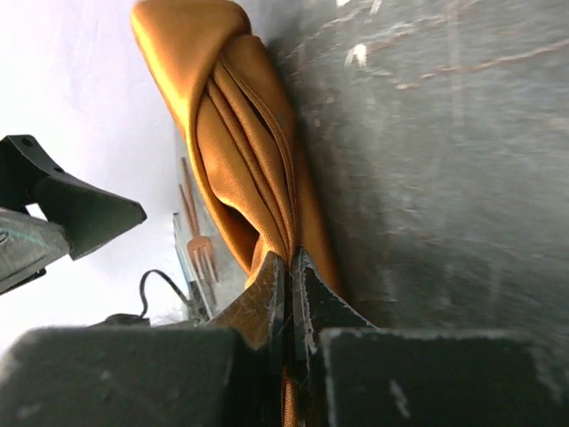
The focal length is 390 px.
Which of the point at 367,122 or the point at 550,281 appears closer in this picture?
the point at 550,281

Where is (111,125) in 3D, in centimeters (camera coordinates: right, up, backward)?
(-29.2, 14.8, -65.8)

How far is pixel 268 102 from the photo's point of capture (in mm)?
168

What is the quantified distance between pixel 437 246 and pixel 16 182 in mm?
292

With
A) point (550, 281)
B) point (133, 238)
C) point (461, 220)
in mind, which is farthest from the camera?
point (133, 238)

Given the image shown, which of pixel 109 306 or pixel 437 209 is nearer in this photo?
pixel 437 209

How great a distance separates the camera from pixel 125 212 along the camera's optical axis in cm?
26.4

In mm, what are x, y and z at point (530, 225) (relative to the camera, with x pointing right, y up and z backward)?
(56, -3, -86)

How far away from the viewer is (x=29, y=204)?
0.284 m

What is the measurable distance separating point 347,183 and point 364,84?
0.039 meters

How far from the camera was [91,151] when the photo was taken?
2.173 feet

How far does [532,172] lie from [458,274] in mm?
36

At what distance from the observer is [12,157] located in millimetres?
281

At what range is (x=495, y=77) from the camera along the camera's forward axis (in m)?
0.089

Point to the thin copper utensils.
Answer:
(204, 256)

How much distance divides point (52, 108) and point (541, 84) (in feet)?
2.282

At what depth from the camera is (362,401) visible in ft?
0.099

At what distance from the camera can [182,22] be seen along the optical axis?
0.174 metres
